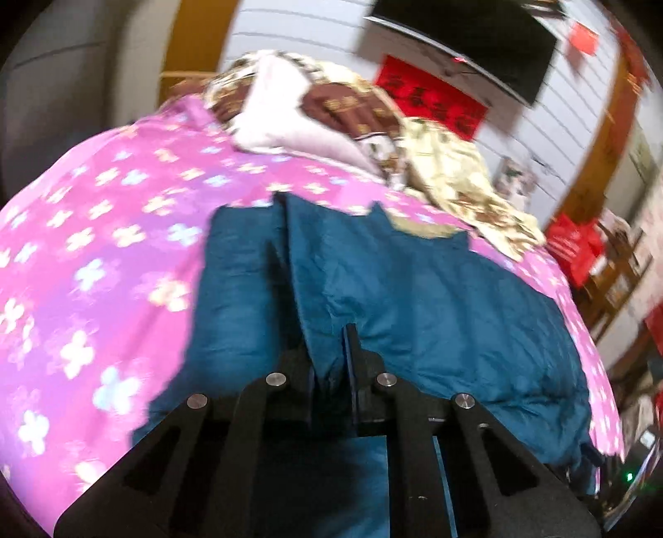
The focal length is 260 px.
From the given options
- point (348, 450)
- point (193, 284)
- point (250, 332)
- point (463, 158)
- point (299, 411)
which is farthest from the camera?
point (463, 158)

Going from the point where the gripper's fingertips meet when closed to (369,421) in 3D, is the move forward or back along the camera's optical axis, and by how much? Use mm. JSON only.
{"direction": "back", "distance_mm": 67}

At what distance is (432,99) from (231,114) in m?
0.766

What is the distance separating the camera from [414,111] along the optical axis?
850 mm

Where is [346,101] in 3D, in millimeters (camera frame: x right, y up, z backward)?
(44, 410, -519)

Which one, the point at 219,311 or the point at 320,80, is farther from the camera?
the point at 320,80

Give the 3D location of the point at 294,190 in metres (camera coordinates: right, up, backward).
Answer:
(-0.057, 0.139, -0.421)

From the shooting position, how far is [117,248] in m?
0.213

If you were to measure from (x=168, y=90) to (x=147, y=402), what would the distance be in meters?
1.293

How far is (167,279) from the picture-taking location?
0.212 metres

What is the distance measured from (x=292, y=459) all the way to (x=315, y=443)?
1.6 centimetres

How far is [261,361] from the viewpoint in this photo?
0.140 m

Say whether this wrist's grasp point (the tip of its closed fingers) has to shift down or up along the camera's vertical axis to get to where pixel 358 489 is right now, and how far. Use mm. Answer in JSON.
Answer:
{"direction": "down", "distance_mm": 88}

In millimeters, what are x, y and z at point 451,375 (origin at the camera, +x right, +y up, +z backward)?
(95, -80, -169)

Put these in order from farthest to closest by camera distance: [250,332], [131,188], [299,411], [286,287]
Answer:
[131,188], [286,287], [250,332], [299,411]

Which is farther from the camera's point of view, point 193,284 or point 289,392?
point 193,284

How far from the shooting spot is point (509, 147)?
2.780ft

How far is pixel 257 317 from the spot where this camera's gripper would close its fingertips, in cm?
5.6

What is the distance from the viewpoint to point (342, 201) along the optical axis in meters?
0.444

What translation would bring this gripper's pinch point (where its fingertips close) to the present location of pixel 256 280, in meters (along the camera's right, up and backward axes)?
(-0.052, 0.028, -0.051)

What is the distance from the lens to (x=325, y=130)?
53.6 centimetres

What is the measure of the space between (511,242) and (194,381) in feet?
2.835

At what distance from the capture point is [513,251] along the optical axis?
609 mm

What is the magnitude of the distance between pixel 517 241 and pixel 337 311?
2.614 feet

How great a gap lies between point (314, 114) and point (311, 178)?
0.605 feet

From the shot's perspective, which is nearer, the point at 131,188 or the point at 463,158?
the point at 131,188

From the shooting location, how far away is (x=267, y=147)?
0.519 meters
